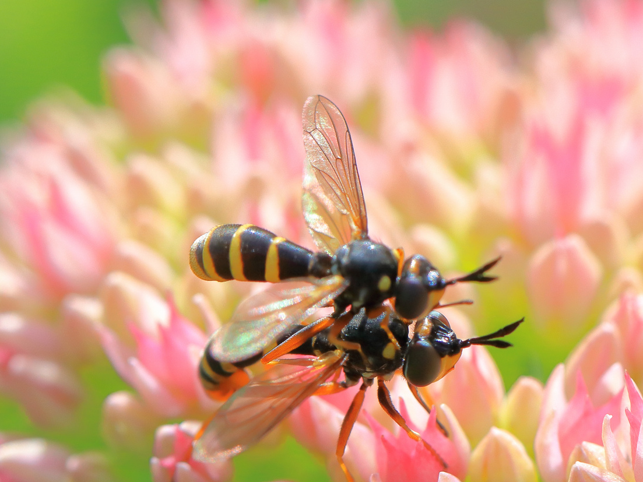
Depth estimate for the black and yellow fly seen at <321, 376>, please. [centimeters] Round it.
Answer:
6 cm
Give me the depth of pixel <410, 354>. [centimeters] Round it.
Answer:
6 cm
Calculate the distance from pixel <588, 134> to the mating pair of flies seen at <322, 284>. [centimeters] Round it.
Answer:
2 cm
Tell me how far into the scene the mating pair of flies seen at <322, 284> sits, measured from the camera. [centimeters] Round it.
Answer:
6 cm
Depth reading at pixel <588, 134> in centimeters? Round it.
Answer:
8 cm
